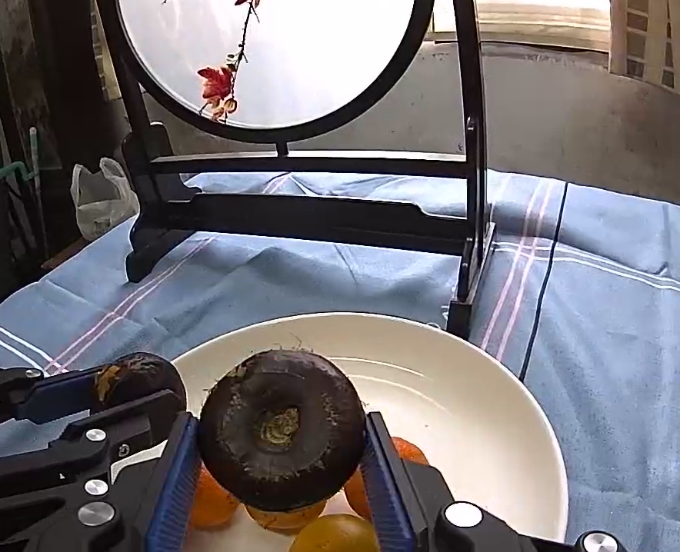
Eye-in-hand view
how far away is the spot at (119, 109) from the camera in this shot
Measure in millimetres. 1441 mm
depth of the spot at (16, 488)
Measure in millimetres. 104 mm
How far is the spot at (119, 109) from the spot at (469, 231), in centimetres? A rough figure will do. 149 cm
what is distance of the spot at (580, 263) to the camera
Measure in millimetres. 396 mm
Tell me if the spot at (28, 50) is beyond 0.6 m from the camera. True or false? true
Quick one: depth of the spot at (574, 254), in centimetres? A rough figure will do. 41 cm
